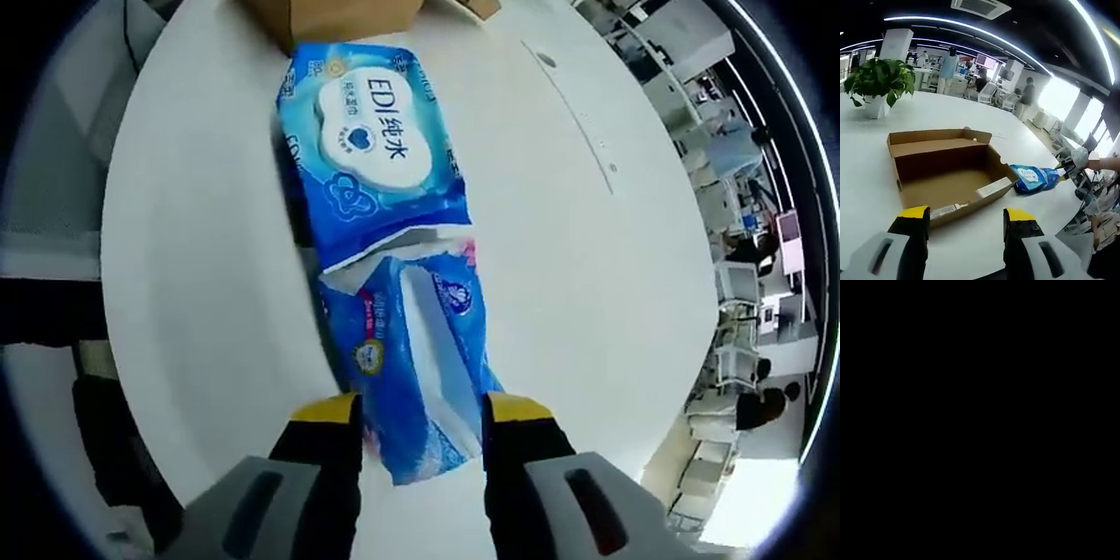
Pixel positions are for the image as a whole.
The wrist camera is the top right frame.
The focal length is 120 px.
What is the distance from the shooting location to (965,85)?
2803 mm

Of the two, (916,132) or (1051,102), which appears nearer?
(916,132)

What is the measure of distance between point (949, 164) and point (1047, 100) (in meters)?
4.980

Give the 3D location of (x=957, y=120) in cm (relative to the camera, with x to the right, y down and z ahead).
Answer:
(-12.1, -10.8, 66.2)

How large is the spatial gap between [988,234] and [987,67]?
3.444 meters

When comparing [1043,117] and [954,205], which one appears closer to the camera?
[954,205]

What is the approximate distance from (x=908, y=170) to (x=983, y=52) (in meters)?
6.090

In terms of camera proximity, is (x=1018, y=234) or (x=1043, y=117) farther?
(x=1043, y=117)

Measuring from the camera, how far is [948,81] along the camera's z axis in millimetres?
2483

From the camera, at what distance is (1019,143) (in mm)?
735

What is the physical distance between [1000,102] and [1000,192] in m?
3.052

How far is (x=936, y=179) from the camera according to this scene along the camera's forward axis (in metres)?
0.314

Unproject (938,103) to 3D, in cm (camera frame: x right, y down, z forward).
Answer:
(-27.5, -25.4, 78.5)

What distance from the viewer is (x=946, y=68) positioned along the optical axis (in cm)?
224.6

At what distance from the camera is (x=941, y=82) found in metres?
2.447

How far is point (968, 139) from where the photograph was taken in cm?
46.9

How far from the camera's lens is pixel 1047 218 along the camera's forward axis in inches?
13.16
